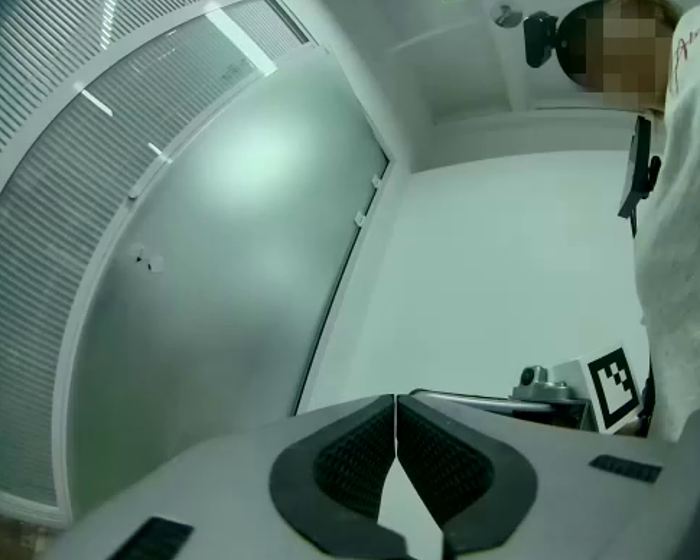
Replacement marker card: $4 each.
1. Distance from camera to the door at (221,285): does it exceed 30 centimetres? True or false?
True.
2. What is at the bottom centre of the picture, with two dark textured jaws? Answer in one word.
Gripper
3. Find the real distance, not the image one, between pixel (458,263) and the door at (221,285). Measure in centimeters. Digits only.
101.9
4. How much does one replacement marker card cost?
$4 each
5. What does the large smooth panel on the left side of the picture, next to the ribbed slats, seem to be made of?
It seems to be made of frosted glass.
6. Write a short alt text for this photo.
A wide-angle view from a gripper shows a frosted panel, a white wall and a person partly in view on the right.
